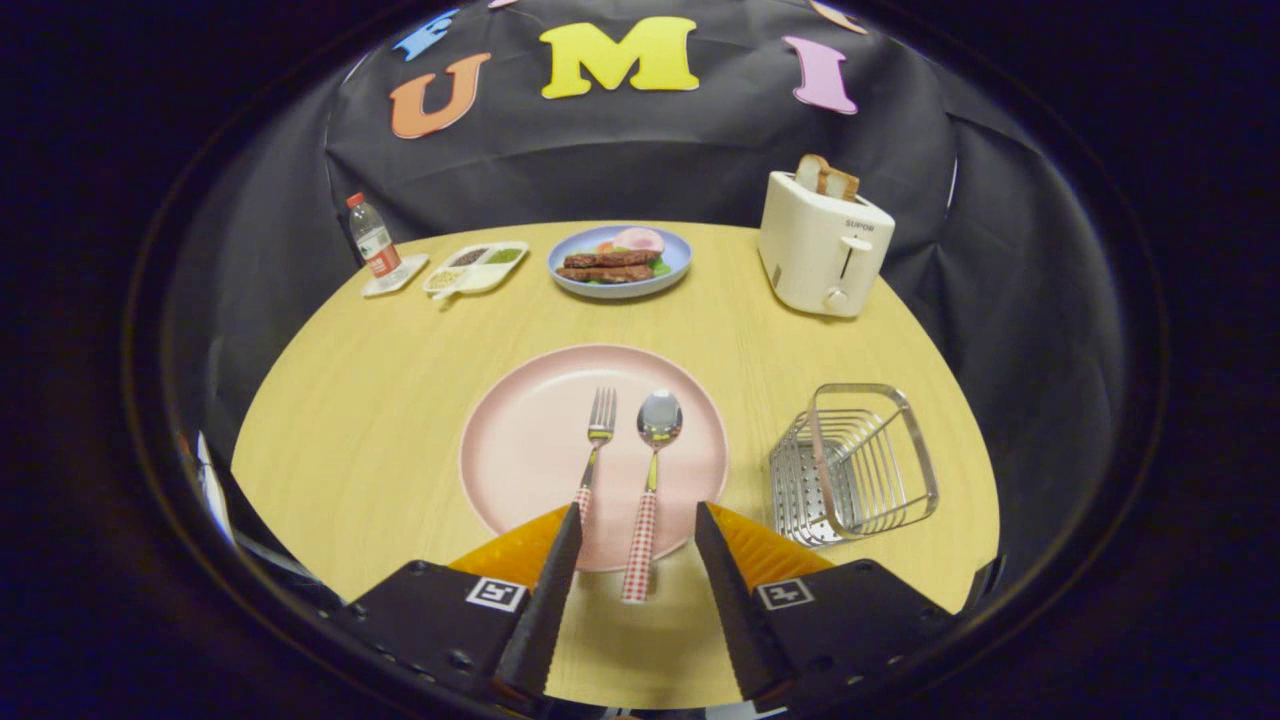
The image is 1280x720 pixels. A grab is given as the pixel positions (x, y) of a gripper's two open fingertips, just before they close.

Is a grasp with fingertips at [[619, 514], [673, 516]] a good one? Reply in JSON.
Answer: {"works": true}

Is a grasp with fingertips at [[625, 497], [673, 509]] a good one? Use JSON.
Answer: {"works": true}

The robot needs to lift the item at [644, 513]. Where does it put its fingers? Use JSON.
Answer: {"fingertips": [[625, 498], [672, 502]]}

